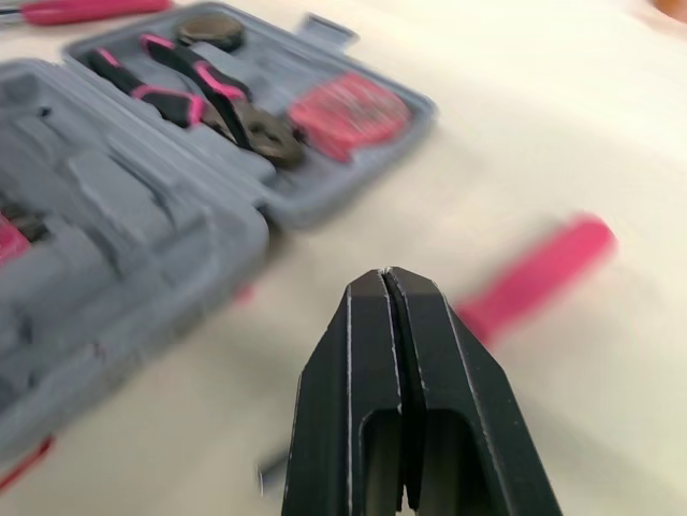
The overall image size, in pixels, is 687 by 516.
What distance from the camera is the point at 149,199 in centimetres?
17.3

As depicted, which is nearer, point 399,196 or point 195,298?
point 195,298

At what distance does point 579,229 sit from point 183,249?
0.551ft

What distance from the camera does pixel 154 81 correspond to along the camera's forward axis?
244 millimetres

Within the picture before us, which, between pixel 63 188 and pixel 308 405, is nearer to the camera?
pixel 308 405

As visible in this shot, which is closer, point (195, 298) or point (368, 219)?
point (195, 298)

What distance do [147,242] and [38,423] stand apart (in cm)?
7.2

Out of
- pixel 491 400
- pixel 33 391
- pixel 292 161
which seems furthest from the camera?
pixel 292 161

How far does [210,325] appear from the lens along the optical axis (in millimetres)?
159

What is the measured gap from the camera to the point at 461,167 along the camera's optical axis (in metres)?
0.233

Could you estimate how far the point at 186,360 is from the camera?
0.150 meters

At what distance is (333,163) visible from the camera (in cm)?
21.4

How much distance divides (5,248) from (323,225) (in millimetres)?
123

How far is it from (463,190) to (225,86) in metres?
0.139

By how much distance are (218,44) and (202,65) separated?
0.127 feet

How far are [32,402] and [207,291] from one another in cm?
5.7

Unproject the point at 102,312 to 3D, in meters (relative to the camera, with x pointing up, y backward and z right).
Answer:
(-0.019, -0.152, -0.088)

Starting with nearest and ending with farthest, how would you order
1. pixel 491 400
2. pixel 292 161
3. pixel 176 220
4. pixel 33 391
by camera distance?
pixel 491 400
pixel 33 391
pixel 176 220
pixel 292 161

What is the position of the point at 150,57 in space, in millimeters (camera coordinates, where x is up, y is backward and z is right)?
(128, -263, -123)

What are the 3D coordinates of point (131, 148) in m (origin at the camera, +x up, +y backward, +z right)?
(0.051, -0.192, -0.099)

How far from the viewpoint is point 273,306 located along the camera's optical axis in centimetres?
16.7

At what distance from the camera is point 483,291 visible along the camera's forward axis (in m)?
0.160

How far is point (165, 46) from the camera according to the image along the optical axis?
25.3 cm
